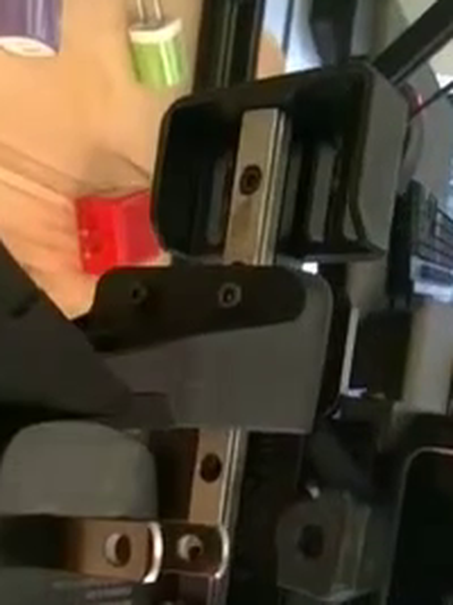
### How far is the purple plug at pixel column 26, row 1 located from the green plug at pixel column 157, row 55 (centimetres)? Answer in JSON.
{"answer_cm": 14.1}

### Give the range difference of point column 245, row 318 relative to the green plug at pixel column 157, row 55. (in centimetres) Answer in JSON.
{"answer_cm": -38.1}

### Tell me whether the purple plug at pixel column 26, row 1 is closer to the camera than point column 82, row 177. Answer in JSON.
{"answer": true}

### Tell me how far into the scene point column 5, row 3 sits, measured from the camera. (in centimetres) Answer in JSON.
{"answer_cm": 39.1}

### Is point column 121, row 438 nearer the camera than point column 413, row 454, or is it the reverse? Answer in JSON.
{"answer": "point column 121, row 438"}

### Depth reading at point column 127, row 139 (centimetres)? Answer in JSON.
{"answer_cm": 52.3}

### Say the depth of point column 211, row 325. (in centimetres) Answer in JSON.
{"answer_cm": 13.9}

